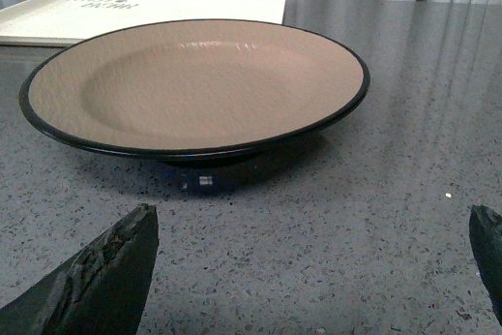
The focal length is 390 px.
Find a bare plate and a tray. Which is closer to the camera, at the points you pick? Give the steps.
Bare plate: at (190, 90), depth: about 29.6 cm
Tray: at (67, 15), depth: about 55.1 cm
Depths: 29.6 < 55.1
Answer: bare plate
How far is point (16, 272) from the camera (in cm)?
17.3
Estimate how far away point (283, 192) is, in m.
0.225
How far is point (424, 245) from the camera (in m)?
0.191
